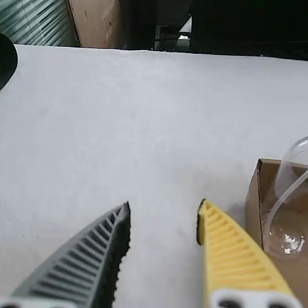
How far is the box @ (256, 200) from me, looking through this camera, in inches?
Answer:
Roughly 8.4in
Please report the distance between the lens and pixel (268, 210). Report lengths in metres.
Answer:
Roughly 0.211m
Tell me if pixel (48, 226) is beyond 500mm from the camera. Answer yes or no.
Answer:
No
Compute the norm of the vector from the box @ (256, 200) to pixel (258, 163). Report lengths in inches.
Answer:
Roughly 1.1in
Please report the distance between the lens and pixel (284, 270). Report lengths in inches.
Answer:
Roughly 8.8in
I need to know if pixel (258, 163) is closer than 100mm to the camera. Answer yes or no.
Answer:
No
